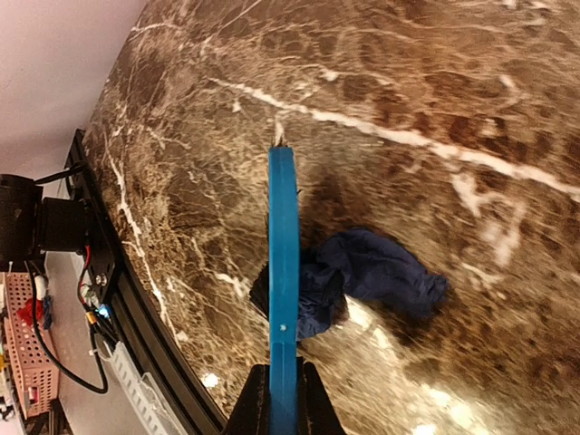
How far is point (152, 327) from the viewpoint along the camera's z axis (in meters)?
0.242

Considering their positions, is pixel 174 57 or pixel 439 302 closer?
pixel 439 302

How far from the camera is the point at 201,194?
0.213 meters

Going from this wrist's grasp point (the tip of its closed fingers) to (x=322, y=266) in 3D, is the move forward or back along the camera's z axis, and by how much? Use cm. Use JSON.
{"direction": "forward", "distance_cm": 4.7}

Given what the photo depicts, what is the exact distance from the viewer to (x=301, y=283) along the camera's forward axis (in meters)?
0.138

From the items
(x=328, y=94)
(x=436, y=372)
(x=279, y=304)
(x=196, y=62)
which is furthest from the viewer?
(x=196, y=62)

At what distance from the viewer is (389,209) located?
5.37 inches

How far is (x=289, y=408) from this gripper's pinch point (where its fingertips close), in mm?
22

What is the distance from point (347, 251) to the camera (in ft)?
0.453

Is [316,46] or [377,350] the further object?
[316,46]

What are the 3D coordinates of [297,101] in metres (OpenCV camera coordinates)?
(0.009, -0.068, 0.172)

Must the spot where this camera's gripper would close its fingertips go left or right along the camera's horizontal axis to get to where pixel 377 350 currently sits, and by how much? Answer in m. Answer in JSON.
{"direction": "right", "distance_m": 0.045}

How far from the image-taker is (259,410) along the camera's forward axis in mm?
68

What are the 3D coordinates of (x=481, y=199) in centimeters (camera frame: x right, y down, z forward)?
(8.4, -0.8, 11.2)

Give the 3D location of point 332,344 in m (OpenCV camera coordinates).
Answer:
(0.025, 0.064, 0.146)

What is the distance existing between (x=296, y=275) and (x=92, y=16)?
477 millimetres

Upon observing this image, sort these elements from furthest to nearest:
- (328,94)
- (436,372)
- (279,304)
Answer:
(328,94) > (436,372) > (279,304)

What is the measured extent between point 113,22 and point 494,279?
0.510 m

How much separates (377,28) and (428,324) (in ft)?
0.503

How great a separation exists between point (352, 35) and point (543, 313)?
168 millimetres

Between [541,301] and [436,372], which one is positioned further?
[436,372]

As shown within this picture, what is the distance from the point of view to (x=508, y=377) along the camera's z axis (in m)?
0.095

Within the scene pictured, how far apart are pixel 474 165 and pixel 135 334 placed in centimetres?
29.4

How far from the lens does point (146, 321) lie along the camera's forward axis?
0.806 feet

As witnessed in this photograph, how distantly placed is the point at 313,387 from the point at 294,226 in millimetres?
45

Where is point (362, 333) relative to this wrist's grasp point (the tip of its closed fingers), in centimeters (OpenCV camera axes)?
(3.8, 0.3, 4.4)

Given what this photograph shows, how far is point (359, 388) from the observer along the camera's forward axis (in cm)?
13.5
